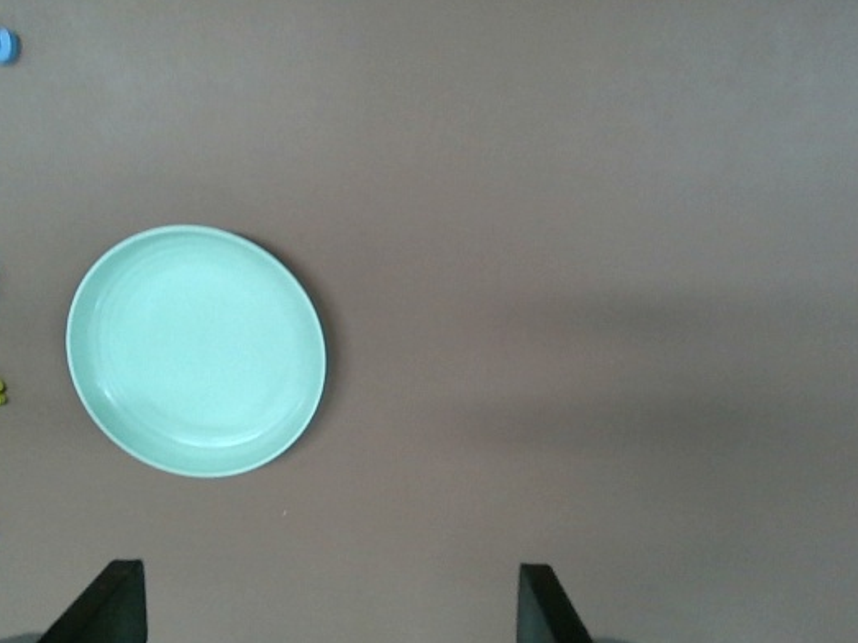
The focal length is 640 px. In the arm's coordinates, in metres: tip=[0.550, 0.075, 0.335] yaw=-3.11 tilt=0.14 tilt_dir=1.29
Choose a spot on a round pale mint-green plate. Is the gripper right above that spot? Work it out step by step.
Round pale mint-green plate: at (196, 343)
Going straight down, the gripper lands at: (380, 314)
Gap right in the picture ≈ -0.146 m
Gap up in the picture ≈ -0.022 m
Picture right, in the arm's axes = (cos(yaw), sin(yaw)) = (cos(-3.11), sin(-3.11)) = (-1.000, -0.032)
Picture up, in the arm's axes = (-sin(yaw), cos(yaw)) = (0.032, -1.000)
Move = gap right × picture right + gap up × picture up = -0.146 × (-1.000, -0.032) + (-0.022) × (0.032, -1.000) = (0.145, 0.027) m
New position = tip + move = (0.550, 0.075) + (0.145, 0.027) = (0.695, 0.102) m
Length of the move = √(0.145² + 0.027²) = 0.147 m
Lined up (within 0.02 m)? 0.147 ≥ 0.02, so no
